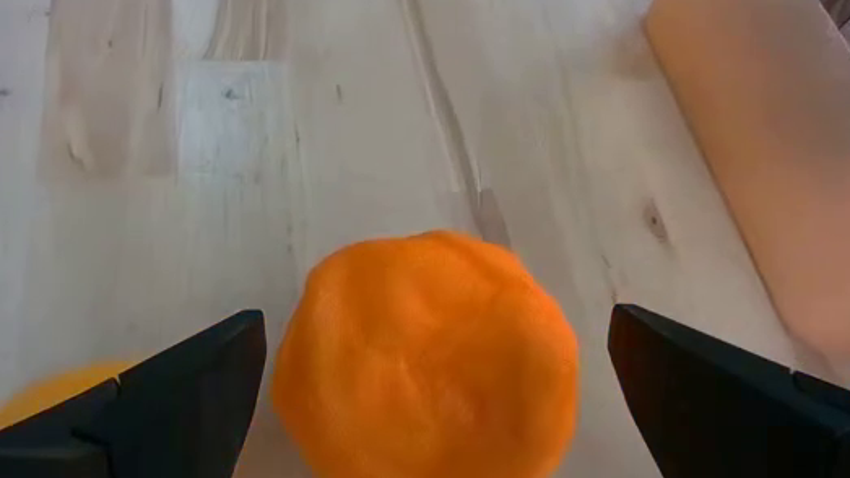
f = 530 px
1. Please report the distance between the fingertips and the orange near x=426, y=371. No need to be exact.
1 cm
